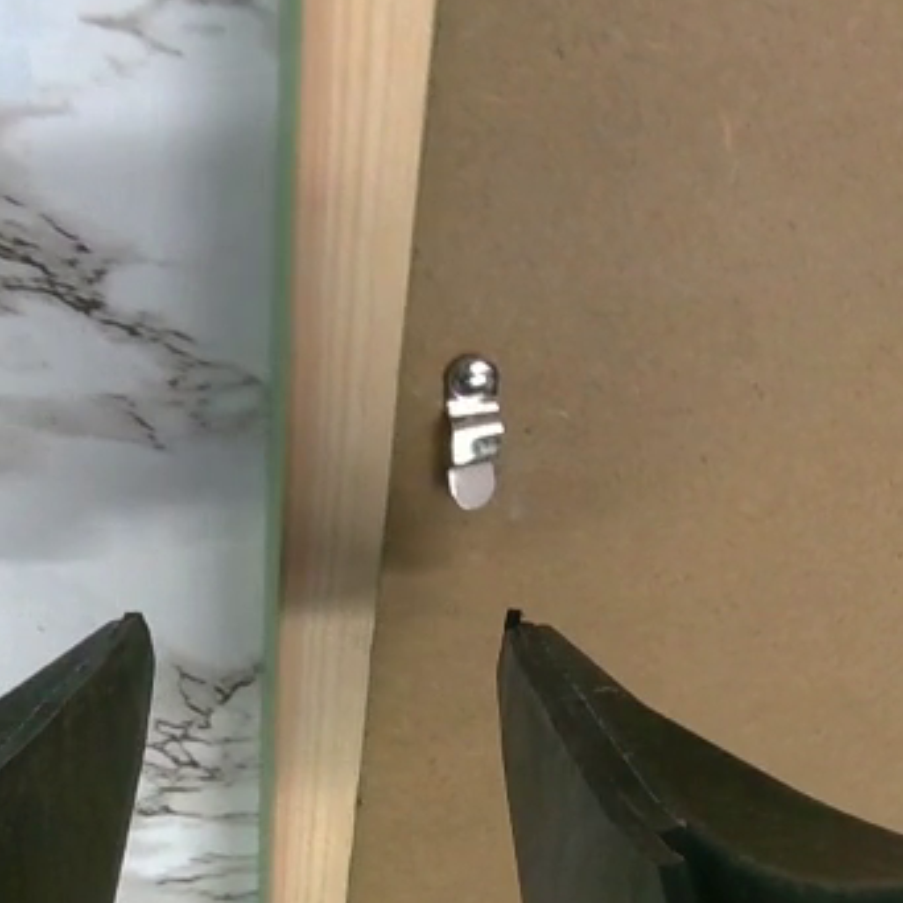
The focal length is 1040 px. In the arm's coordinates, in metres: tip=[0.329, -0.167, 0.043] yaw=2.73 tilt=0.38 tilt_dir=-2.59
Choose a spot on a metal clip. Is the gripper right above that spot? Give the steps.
Metal clip: pixel (471, 376)
Going straight down, the gripper lands at: (321, 611)
Gap right in the picture ≈ 0.024 m
Gap up in the picture ≈ 0.035 m
Picture right, in the arm's axes = (cos(yaw), sin(yaw)) = (cos(2.73), sin(2.73)) = (-0.916, 0.400)
Picture up, in the arm's axes = (-sin(yaw), cos(yaw)) = (-0.400, -0.916)
Move = gap right * picture right + gap up * picture up = 0.024 * (-0.916, 0.400) + 0.035 * (-0.400, -0.916) = (-0.036, -0.022) m
Target = tip + move = (0.329, -0.167) + (-0.036, -0.022) = (0.293, -0.189) m
Distance to move = sqrt((-0.036)^2 + (-0.022)^2) = 0.042 m
Lined up (within 0.02 m)? 0.042 >= 0.02, so no
